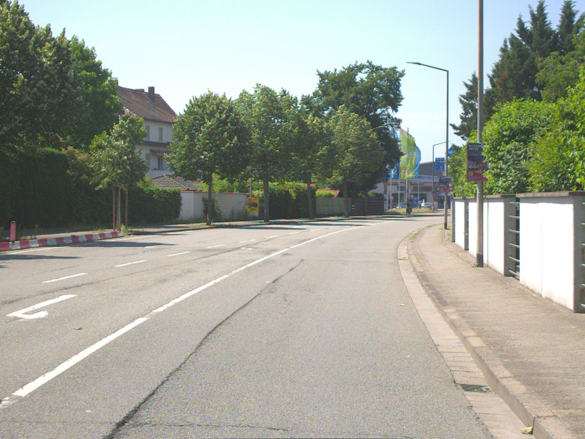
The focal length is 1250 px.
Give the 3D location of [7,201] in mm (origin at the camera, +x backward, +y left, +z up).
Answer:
(-52058, 11843, 756)

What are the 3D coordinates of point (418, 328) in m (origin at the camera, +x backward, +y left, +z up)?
(-15.58, -1.56, -1.34)

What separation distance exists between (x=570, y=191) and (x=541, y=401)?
9857 mm

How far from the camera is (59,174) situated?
5716 cm

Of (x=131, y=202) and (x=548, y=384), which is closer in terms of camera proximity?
(x=548, y=384)

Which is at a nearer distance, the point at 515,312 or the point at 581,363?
the point at 581,363

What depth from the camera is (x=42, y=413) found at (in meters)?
8.99

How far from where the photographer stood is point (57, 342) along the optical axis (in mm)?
13247

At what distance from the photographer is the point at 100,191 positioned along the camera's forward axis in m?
61.8

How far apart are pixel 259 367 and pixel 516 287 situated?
10036mm

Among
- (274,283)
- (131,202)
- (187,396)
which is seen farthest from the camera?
(131,202)

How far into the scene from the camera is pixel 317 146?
260ft

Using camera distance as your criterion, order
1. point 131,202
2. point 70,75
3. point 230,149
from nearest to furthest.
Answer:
point 70,75, point 131,202, point 230,149

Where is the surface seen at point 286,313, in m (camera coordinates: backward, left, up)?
(-17.17, 0.08, -1.28)

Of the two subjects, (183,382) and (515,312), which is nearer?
(183,382)

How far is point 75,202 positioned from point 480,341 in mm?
47232

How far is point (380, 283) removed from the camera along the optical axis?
935 inches

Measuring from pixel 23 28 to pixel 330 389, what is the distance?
34.1 metres

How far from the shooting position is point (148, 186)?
2667 inches

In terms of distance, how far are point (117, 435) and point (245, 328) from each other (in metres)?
6.80

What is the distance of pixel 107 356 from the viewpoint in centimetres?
1221

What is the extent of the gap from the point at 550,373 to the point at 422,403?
158cm

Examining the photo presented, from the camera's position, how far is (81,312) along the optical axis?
54.5 ft
